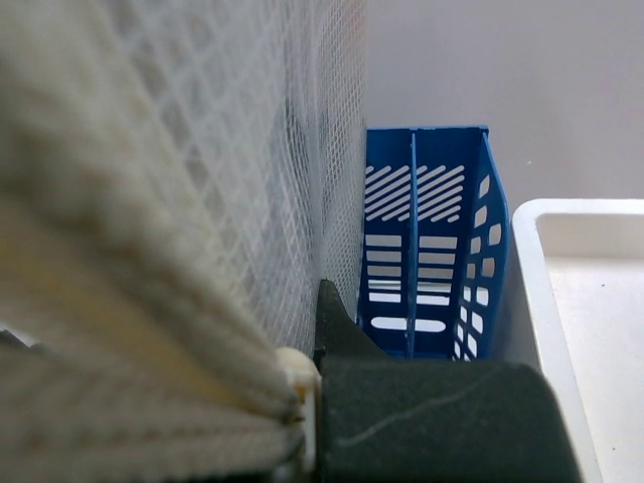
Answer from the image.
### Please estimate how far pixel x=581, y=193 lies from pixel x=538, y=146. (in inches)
I'd say 3.8 inches.

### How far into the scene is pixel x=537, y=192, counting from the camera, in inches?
Pixel x=537, y=192 sits about 20.6 inches away.

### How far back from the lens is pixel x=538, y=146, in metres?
It's about 0.485 metres away.

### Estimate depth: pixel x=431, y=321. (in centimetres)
About 44.5 centimetres.

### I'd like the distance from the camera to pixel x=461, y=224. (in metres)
It's about 0.349 metres away.

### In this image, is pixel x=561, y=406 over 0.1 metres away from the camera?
Yes

